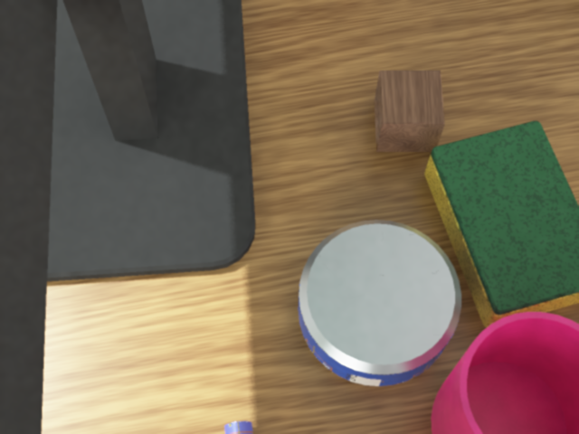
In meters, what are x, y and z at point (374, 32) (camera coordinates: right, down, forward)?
(0.054, -0.118, 0.568)

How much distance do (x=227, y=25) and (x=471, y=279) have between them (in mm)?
219

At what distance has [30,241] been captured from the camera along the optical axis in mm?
324

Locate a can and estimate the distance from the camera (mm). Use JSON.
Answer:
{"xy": [378, 302], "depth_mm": 459}

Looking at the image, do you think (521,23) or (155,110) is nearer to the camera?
(155,110)

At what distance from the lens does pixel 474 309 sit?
19.47 inches

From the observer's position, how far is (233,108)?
533mm

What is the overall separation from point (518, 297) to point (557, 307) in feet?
0.129

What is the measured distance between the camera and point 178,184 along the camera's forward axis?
513 millimetres

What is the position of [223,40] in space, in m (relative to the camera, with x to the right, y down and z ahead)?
(-0.041, -0.110, 0.553)

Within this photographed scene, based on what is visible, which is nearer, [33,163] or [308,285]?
[33,163]

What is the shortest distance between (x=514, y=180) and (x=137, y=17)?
8.75 inches

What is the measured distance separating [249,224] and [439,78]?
138mm

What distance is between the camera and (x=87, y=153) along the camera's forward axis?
521 mm

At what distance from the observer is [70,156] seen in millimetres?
520

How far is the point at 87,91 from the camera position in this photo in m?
0.538

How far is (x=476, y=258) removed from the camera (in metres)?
0.473

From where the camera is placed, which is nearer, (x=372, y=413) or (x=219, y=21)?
(x=372, y=413)

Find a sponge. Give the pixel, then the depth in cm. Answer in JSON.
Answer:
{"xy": [508, 220], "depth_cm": 48.1}
